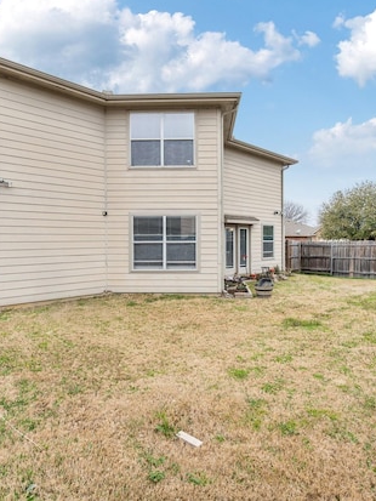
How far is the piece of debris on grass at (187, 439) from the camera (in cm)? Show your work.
Opposite edges: (176, 433), (201, 446)
Real size ≈ 22.1 cm
Size in the image = sqrt((201 - 176)^2 + (446 - 433)^2) = 28 px
Focal length ≈ 350 px
Depth = focal length * real size / size in the image = 350 * 22.1 / 28 = 276.3 cm
